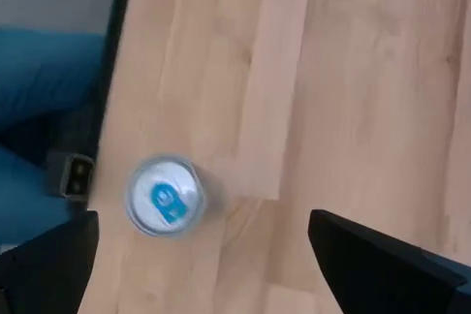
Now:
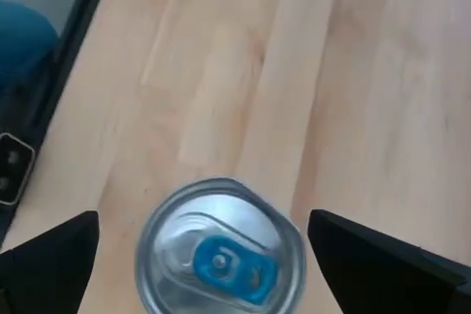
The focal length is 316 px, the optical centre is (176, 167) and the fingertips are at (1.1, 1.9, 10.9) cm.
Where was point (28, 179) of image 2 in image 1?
[91, 179]
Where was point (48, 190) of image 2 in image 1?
[105, 184]
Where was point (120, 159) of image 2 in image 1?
[151, 156]
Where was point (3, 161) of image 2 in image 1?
[75, 172]
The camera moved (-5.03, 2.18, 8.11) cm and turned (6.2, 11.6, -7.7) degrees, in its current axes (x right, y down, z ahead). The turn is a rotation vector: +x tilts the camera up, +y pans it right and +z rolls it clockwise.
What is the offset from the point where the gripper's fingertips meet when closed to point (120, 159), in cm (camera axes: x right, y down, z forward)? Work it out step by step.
Same point in image 1: (151, 156)
Lens distortion: small
Corrected for the turn = (151, 156) rotated by (-6.2, -11.6, 7.7) degrees = (84, 183)
Disparity in x = 84 - 120 = -36 px
Pixels from centre = 84 - 176 = -92 px
Depth = (focal length * move right - pixels from centre * move ahead) / disparity = (316 * (-5.03) - (-92) * 8.11) / (-36) = (-1589.48 - (-746.12)) / (-36) = -843.36 / (-36) = 23.4 cm
Right of the camera = (x - centre x) * depth / focal length = (120 - 176) * 23.4 / 316 = -4.1 cm
Down from the camera = (y - centre y) * depth / focal length = (159 - 167) * 23.4 / 316 = -0.6 cm
From the fingertips = (right, down, depth) - fingertips = (-4.1, -0.6, 23.4) - (1.1, 1.9, 10.9) = (-5.2, -2.5, 12.5) cm
If I closed now, would that point be between the fingertips? no
